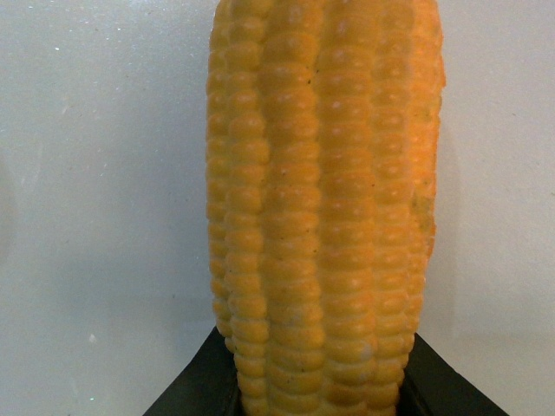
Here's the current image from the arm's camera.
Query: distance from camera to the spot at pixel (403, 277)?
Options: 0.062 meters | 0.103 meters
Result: 0.062 meters
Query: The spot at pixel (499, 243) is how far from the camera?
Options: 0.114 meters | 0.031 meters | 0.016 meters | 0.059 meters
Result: 0.114 meters
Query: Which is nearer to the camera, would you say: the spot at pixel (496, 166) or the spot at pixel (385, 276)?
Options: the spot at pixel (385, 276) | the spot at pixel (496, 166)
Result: the spot at pixel (385, 276)
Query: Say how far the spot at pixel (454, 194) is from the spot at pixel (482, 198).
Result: 0.009 meters
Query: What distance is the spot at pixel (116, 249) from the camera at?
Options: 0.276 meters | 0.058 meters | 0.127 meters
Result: 0.127 meters
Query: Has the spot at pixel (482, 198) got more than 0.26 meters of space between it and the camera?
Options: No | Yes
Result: No
